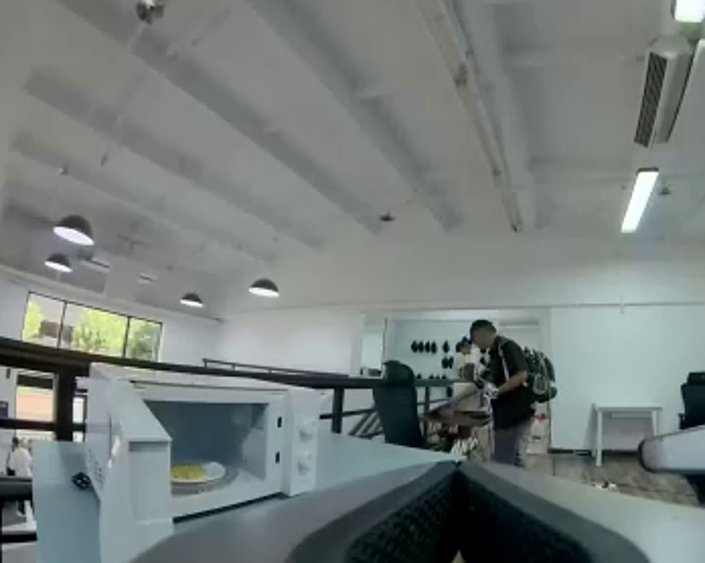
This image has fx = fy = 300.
the surface at [262, 163] camera range (m):
4.37
more distant: the surface at [268, 73] or the food:
surface at [268, 73]
depth reading for the surface at [260, 110] (m):
3.49
